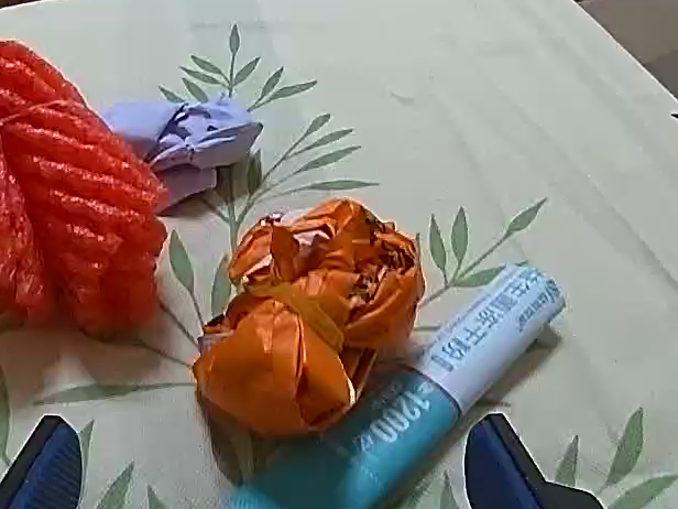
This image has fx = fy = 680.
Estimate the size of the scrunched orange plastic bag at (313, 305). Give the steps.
Actual size ≈ 5.3 cm
Edge pixels: (236, 419), (374, 216)
Size in pixels = √((374 - 236)² + (419 - 216)²) = 245 px
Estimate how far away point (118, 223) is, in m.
0.149
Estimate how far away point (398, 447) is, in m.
0.137
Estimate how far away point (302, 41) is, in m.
0.272
